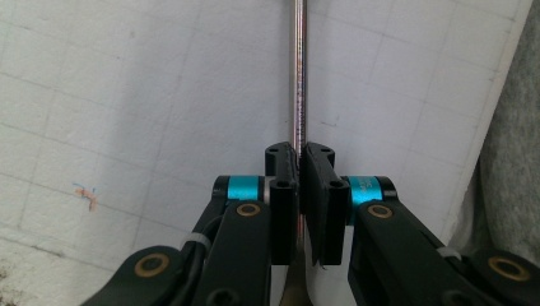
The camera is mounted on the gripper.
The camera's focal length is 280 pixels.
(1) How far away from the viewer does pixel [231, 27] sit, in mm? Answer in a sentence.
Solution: In this image, the depth of pixel [231, 27] is roughly 108 mm.
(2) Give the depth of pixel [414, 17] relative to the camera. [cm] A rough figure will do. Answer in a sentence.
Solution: The distance between the lens and pixel [414, 17] is 11 cm.
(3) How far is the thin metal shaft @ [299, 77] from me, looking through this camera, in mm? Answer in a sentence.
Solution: From the viewpoint of this photo, the thin metal shaft @ [299, 77] is 108 mm away.
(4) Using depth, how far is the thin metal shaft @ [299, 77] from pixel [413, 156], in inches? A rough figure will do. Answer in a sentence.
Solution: In the real scene, the thin metal shaft @ [299, 77] and pixel [413, 156] are separated by 2 in, point to point.
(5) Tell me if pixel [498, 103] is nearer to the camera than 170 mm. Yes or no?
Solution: Yes
